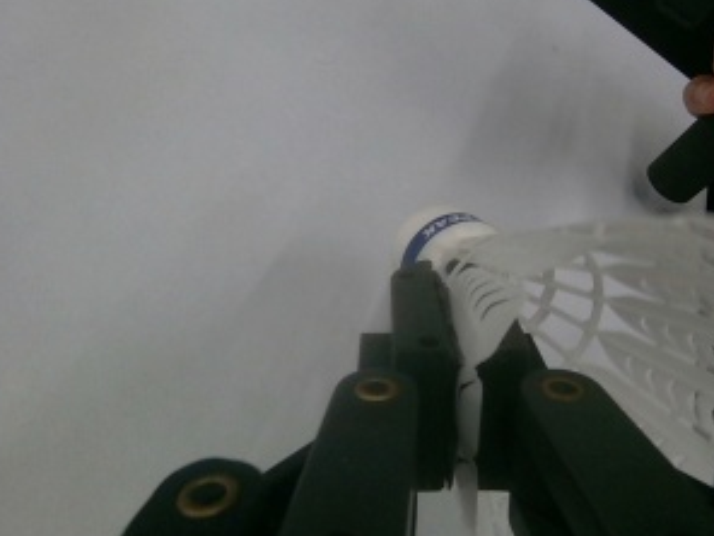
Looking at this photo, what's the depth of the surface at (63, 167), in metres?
That's 0.143 m.
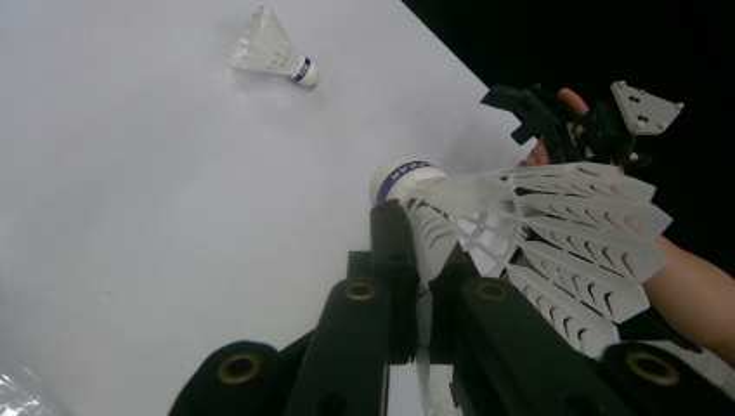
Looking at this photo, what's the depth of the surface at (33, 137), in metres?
That's 0.258 m.
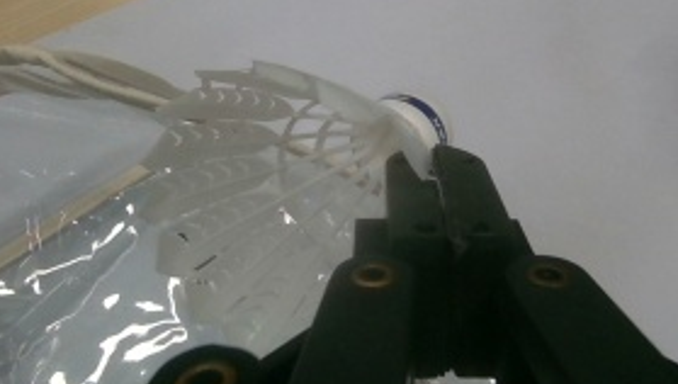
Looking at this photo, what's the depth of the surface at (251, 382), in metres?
That's 0.059 m.
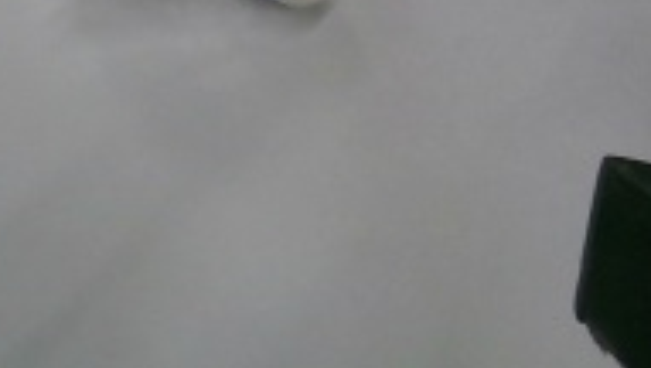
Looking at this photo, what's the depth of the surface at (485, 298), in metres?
That's 0.212 m.
